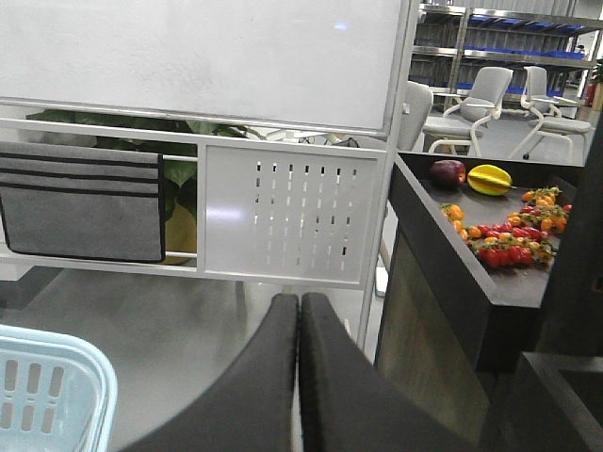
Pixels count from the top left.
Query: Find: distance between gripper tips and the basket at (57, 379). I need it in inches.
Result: 12.9
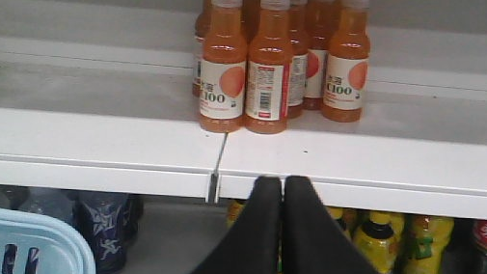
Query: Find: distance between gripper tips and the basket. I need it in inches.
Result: 13.1
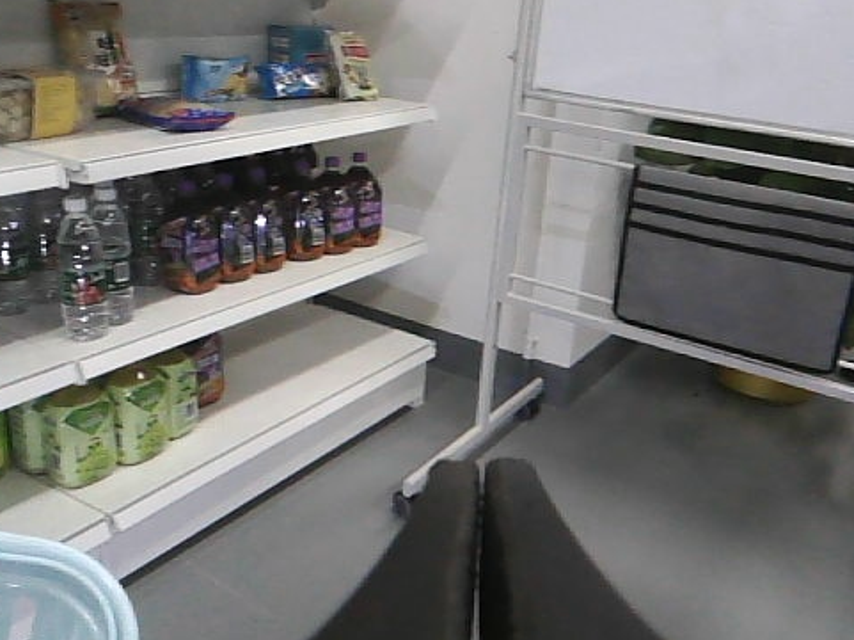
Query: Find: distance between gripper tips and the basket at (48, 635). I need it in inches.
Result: 12.6
